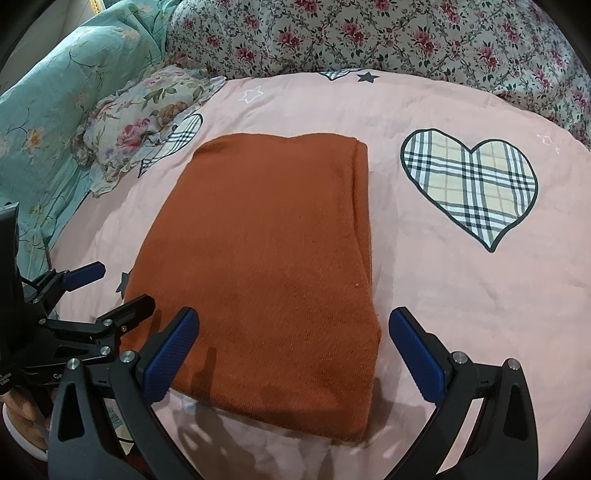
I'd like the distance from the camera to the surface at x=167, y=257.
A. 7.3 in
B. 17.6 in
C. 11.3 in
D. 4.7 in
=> A
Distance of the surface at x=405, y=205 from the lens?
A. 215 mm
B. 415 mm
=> A
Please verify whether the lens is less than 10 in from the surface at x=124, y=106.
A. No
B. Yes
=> A
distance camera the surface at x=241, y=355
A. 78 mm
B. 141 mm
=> B
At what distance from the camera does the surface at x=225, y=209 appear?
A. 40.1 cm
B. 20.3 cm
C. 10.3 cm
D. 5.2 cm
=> B
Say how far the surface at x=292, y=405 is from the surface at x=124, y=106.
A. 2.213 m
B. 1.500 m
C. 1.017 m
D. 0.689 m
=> D
